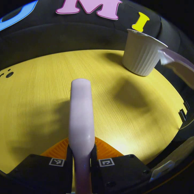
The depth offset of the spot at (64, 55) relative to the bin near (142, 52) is 12.7cm.
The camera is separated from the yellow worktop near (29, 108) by 19.9cm.
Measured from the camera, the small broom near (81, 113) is 12.0cm away.
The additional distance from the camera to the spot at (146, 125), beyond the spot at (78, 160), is 15.1cm.
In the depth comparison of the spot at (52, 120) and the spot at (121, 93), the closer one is the spot at (52, 120).
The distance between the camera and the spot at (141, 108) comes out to 27.9cm.
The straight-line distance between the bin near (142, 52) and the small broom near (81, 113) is 37.2cm.
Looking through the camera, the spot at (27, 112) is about 18.8cm away.
